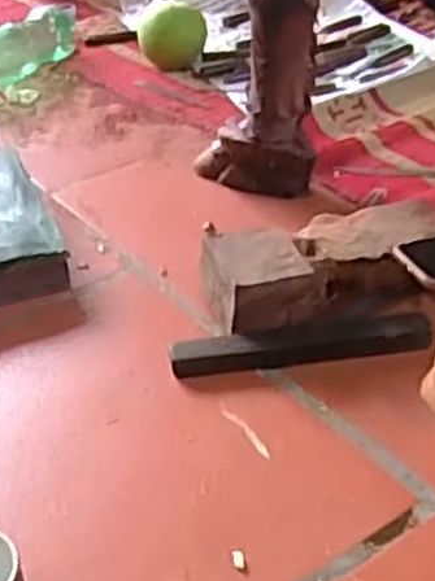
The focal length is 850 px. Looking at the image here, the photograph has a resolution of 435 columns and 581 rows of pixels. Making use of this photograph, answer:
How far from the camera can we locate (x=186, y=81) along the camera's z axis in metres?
1.742

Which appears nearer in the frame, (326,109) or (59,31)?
(326,109)

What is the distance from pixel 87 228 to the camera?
1.264 m

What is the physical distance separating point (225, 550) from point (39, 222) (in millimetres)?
549

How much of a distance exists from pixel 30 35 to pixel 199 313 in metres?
1.023

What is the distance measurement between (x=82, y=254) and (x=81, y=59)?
81.0cm

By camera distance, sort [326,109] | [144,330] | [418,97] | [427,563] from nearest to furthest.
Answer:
1. [427,563]
2. [144,330]
3. [326,109]
4. [418,97]

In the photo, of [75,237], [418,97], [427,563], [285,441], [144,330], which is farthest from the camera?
[418,97]

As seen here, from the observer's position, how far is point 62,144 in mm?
1510

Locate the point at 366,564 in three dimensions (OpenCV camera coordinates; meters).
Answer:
(0.132, 0.242, 0.749)

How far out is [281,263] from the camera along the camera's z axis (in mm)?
987

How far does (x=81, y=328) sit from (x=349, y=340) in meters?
0.326

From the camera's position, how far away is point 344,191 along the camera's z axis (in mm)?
1308

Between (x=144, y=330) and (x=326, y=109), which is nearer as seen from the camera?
(x=144, y=330)

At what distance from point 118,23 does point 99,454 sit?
1464 millimetres

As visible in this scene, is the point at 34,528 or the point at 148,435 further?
the point at 148,435

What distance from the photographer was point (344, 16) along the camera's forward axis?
2032 mm

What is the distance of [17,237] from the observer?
3.580 ft

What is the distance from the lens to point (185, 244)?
4.068ft

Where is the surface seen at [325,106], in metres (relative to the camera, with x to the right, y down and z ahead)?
(0.191, -0.326, 1.537)

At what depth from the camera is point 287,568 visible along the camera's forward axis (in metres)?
0.748

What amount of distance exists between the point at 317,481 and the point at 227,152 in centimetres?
64.2

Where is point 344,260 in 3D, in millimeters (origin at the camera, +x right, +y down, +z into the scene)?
(150, -36, 1012)
